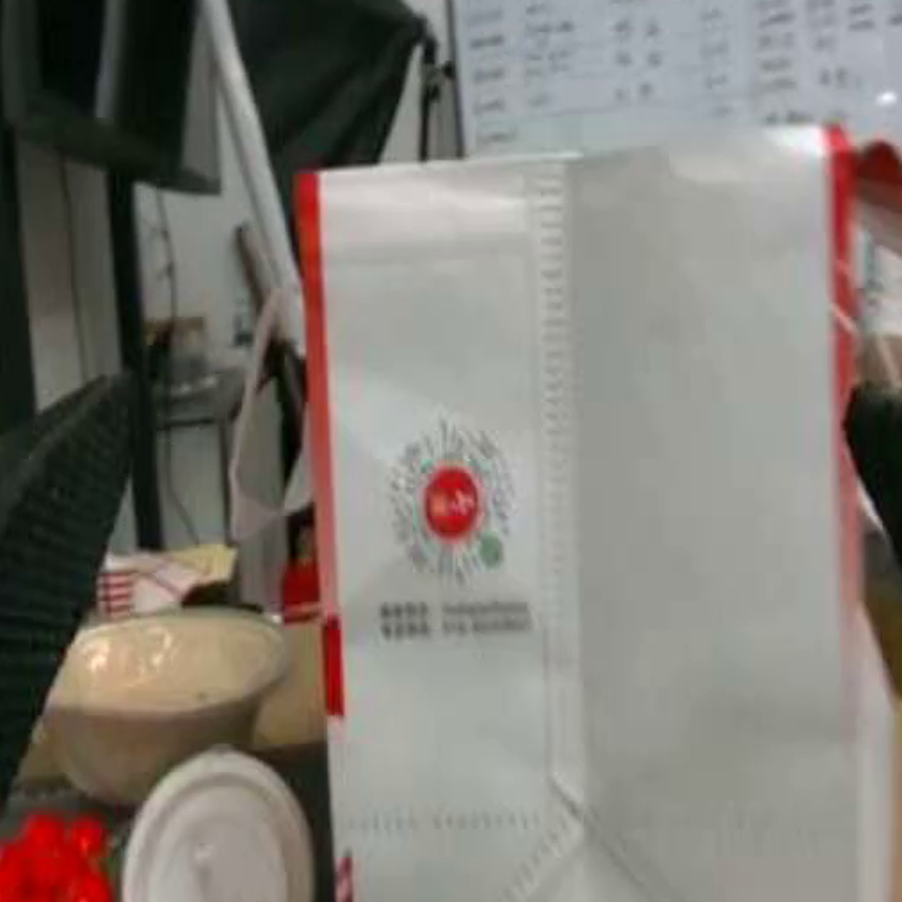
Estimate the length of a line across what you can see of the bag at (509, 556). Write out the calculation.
True size ≈ 18.3 cm
Opposite edges: (321, 567), (856, 536)
Size in the image = √((856 − 321)² + (567 − 536)²) = 536 px
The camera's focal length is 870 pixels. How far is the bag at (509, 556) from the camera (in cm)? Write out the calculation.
Depth = focal length × true size / size in the image = 870 × 18.3 / 536 = 29.7 cm
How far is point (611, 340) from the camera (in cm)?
29.9
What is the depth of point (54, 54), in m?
0.810
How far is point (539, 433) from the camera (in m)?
0.308
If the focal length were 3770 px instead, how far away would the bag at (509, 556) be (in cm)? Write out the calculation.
Depth = focal length × true size / size in the image = 3770 × 18.3 / 536 = 128.7 cm
